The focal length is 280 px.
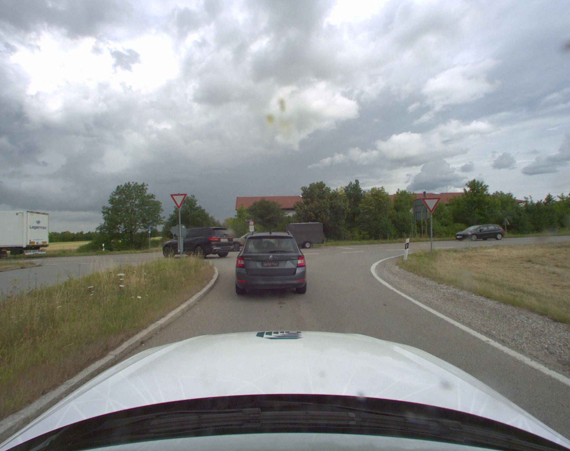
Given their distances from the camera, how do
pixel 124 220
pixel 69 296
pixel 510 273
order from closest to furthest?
pixel 69 296
pixel 510 273
pixel 124 220

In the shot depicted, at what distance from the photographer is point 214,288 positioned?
7020 mm

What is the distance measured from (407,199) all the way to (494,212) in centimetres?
1149

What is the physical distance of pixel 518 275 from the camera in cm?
838

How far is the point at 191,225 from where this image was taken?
49.5 metres

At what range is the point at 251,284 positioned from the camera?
566cm

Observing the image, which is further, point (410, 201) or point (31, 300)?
point (410, 201)

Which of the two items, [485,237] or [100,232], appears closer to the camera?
[485,237]

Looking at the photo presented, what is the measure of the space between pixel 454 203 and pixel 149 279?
4959 cm

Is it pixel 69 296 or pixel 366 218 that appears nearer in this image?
pixel 69 296

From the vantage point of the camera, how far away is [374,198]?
38.9 meters

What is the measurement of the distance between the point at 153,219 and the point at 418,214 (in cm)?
3252

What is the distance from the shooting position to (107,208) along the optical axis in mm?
34486

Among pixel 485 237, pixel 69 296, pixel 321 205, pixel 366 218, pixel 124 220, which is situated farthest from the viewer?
pixel 366 218

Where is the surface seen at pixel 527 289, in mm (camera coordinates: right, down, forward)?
(5502, 1440, 6488)

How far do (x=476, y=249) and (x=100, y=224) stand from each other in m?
37.8

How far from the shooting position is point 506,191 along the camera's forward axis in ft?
156

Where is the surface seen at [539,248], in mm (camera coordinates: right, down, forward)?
(13272, 1209, 14904)

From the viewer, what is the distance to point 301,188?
3826cm

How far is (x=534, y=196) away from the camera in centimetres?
4531

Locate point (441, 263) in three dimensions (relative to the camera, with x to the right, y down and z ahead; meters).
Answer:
(6.31, 1.53, 11.43)

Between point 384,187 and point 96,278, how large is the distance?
122 ft

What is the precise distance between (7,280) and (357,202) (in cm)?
4167
